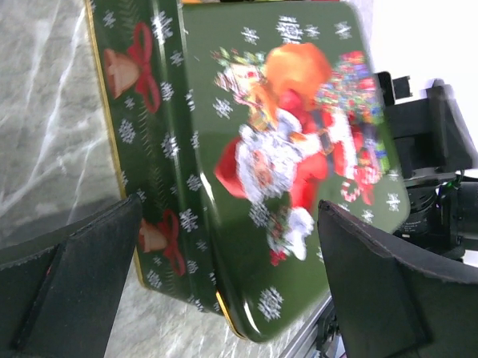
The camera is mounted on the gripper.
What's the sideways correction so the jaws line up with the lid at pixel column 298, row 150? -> 3.8 centimetres right.
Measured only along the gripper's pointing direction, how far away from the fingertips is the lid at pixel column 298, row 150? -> 4.0 centimetres.
